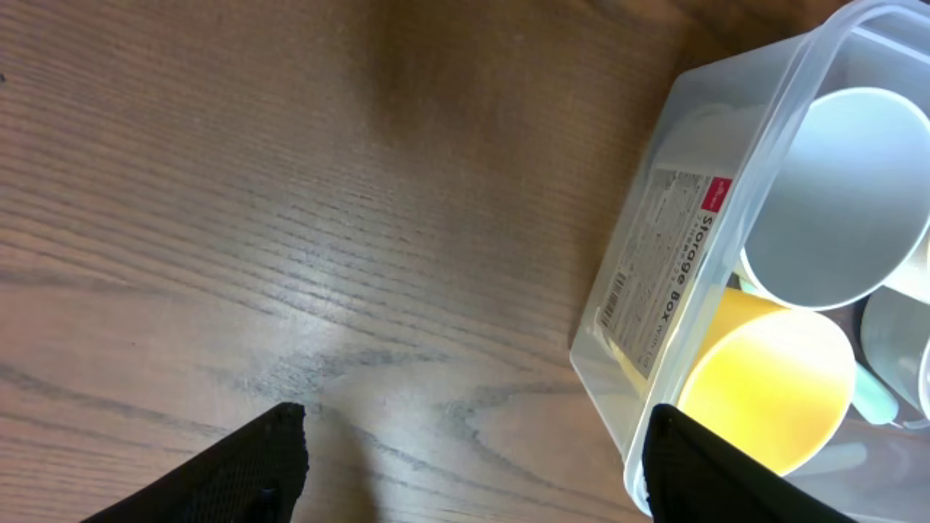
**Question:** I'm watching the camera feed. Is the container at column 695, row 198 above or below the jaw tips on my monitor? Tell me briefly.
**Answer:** The container at column 695, row 198 appears above the jaw tips in the 2D image.

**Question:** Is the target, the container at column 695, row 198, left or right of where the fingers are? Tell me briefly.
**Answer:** Hmm, right.

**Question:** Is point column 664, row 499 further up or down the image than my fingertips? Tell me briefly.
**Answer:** In the image, point column 664, row 499 appears further down.

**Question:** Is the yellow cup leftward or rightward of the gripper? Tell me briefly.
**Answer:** Looks like right.

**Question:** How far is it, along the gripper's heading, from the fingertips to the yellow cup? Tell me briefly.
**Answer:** Still 87 mm.

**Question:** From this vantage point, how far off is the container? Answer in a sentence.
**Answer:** Its depth is about 178 mm.

